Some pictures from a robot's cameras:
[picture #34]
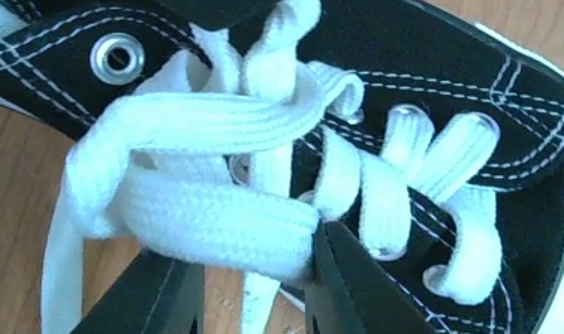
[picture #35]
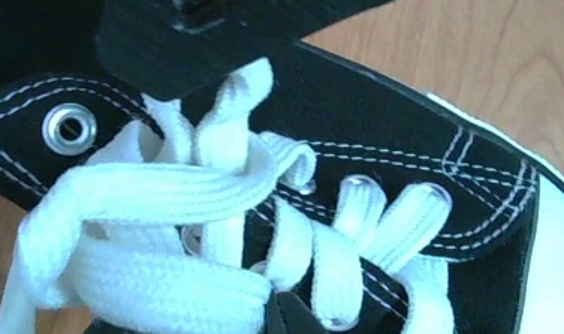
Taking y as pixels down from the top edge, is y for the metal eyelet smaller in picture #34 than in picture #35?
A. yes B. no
A. yes
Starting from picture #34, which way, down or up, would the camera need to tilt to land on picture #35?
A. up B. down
A. up
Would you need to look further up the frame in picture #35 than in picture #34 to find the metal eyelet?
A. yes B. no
B. no
